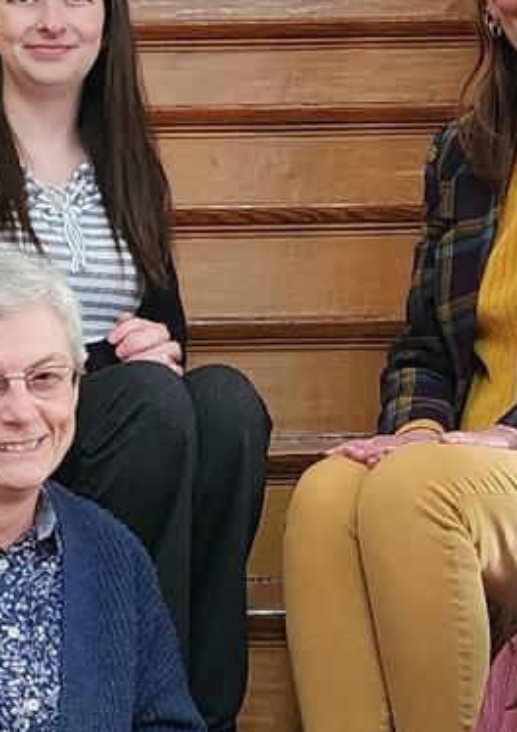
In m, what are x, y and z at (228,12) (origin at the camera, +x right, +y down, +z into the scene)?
(-0.05, -0.64, 3.81)

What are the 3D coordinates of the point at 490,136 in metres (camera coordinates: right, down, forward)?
(0.26, -0.26, 2.35)

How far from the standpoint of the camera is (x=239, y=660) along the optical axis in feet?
7.35

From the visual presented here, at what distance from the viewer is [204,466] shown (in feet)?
7.43

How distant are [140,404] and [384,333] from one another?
2.35 ft

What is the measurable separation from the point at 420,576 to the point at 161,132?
148 cm

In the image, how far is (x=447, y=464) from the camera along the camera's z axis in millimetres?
2043

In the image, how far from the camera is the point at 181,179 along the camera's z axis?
3.37 m

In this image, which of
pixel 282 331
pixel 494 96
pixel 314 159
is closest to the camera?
pixel 494 96

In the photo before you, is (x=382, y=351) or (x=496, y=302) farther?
(x=382, y=351)

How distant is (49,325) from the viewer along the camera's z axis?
1881mm

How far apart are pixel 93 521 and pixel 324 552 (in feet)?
0.90

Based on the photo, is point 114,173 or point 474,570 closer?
point 474,570

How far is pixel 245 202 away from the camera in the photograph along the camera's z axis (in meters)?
3.36

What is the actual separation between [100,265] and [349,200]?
3.28 feet

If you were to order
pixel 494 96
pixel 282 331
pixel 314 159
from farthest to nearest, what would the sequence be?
pixel 314 159 > pixel 282 331 > pixel 494 96

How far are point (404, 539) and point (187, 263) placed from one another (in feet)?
3.86

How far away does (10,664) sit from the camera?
1816 millimetres

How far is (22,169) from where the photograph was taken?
2464 millimetres

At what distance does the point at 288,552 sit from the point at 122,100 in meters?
0.67

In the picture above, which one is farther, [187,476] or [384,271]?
[384,271]

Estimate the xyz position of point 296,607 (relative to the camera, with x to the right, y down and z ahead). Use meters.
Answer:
(0.04, 0.25, 2.11)

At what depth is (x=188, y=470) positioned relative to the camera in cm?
221
